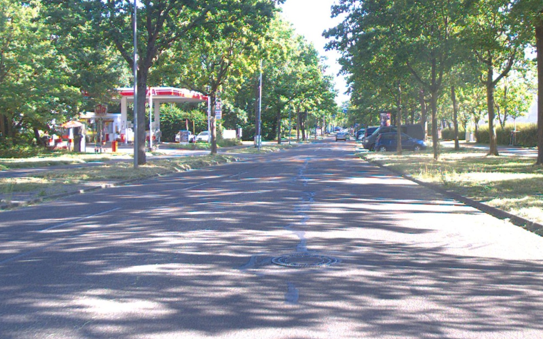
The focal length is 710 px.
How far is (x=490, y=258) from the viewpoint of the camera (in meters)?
8.67

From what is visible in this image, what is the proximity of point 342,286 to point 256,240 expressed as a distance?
312 cm

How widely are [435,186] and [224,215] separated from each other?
28.0 feet

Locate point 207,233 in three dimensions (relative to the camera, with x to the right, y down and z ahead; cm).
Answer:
(-94, 91, 1079)

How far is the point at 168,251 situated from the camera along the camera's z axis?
9.27 meters

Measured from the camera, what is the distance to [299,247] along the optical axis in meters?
9.43

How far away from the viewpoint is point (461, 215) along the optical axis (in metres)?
13.0

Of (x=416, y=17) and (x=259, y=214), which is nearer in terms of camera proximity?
(x=259, y=214)

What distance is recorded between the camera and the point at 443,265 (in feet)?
26.8

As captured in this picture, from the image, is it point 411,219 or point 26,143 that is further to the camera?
point 26,143

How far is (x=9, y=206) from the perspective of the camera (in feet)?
57.8

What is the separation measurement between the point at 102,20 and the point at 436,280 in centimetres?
2403

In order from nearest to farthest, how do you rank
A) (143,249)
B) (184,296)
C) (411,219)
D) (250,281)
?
(184,296) < (250,281) < (143,249) < (411,219)

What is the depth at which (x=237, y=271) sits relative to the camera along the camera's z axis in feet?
26.0

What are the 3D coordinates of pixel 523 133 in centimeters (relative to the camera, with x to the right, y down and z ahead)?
(2101, -280, 5795)

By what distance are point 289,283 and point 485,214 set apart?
729 centimetres

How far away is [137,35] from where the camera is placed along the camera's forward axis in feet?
101

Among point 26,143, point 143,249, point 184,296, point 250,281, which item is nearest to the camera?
point 184,296

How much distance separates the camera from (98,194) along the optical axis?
20.5 m

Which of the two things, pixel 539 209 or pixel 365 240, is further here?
pixel 539 209

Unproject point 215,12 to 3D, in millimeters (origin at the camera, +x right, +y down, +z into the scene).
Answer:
(-2462, -6580, 31386)

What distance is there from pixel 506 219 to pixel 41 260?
7.83m

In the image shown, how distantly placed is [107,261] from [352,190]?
10.5 m
